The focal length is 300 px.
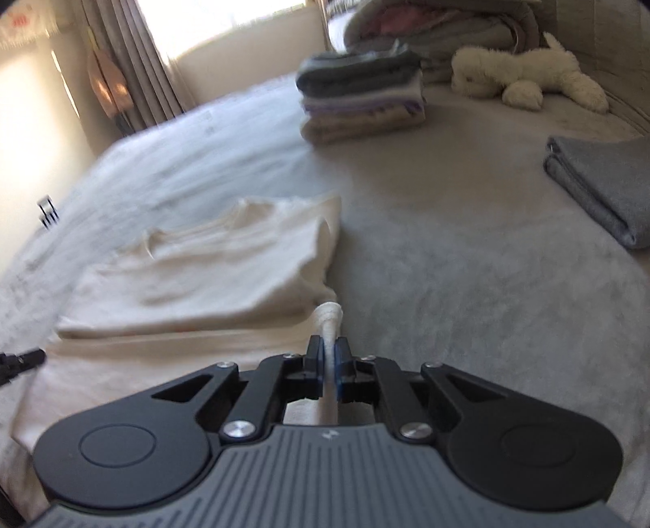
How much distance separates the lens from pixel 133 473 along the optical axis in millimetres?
37

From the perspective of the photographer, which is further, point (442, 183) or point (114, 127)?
point (114, 127)

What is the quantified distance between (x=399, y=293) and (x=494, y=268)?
7.4 centimetres

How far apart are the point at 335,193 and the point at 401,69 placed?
205mm

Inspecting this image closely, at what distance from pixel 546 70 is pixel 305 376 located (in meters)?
0.627

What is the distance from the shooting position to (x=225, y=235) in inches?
11.66

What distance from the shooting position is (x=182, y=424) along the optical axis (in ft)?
0.179

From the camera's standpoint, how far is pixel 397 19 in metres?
0.477

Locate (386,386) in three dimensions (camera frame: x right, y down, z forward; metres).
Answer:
(0.016, 0.031, 0.076)

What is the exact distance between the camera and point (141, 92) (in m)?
1.882

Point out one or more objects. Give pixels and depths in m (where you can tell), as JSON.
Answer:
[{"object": "cream garment", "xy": [202, 276], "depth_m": 0.256}, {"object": "white plush toy", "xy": [528, 77], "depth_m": 0.370}, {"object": "folded grey cloth", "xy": [601, 187]}]

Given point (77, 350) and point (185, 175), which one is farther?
point (185, 175)

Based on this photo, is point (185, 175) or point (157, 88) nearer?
point (185, 175)

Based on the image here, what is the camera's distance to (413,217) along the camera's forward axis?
25.8 centimetres

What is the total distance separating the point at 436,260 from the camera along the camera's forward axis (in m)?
0.216

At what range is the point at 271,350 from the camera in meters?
0.164

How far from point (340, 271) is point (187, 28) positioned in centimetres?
278.9

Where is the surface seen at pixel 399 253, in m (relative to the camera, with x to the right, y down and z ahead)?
(0.055, -0.013, 0.231)
